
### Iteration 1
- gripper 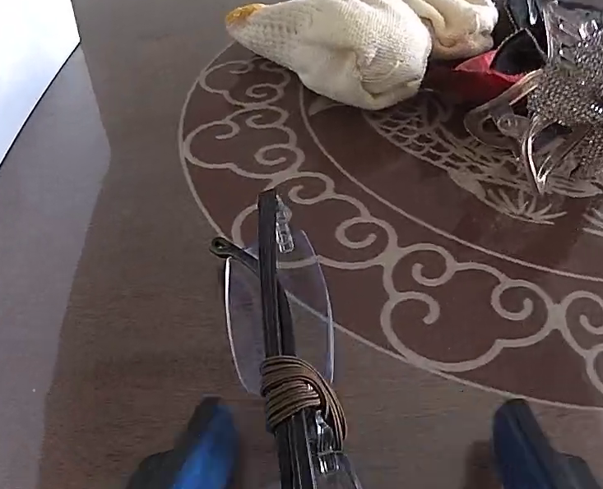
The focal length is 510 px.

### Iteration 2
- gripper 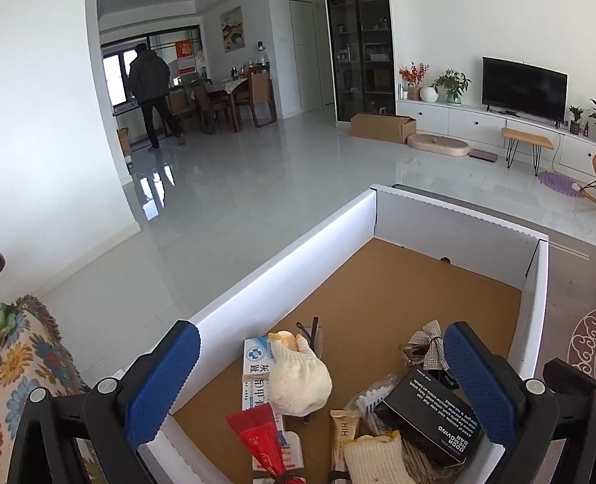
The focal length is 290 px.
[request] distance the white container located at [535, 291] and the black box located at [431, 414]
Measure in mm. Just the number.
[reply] 177
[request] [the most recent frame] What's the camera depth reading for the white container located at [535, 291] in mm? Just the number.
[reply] 238
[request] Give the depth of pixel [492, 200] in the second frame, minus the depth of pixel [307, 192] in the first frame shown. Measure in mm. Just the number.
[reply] 1403
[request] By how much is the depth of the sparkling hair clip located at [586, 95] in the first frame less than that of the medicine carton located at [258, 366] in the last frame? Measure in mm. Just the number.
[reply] 159
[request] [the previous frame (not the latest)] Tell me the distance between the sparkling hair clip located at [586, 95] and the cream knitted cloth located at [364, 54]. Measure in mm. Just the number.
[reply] 90
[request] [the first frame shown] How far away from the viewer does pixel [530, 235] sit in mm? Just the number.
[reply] 170
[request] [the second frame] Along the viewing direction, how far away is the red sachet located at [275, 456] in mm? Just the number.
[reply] 195
